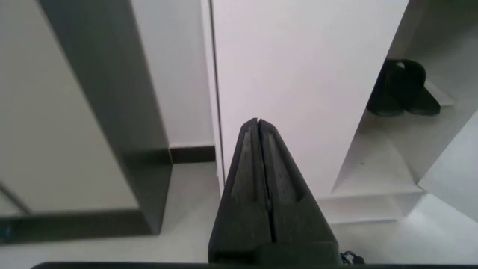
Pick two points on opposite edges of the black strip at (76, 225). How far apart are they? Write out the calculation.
True size: about 39.5 cm
Edge pixels: (10, 230), (146, 221)
Size in pixels = sqrt((146 - 10)^2 + (230 - 221)^2) = 136 px
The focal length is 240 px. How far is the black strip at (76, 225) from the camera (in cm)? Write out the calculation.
Depth = focal length * true size / size in pixels = 240 * 39.5 / 136 = 69.7 cm
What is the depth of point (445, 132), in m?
0.564
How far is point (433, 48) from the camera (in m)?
0.596
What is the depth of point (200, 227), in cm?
72.7
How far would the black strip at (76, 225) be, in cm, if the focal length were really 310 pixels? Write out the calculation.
Depth = focal length * true size / size in pixels = 310 * 39.5 / 136 = 90.0 cm
